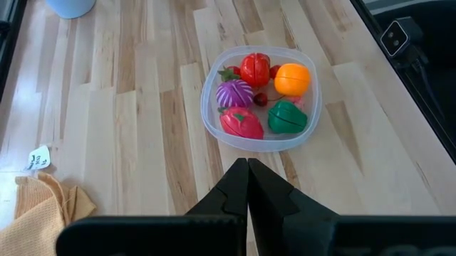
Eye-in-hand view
**To centre the yellow-tan cloth located at (x=53, y=205) in the photo, should the camera be panned left or right?**
left

**Suppose the container located at (x=278, y=142) gets the label 'larger item' and the red tomato located at (x=255, y=65) gets 'smaller item'. Is that labeling mistaken?**
no

**If a label said the container located at (x=278, y=142) is shorter than the red tomato located at (x=255, y=65), would the label be inaccurate?**
yes

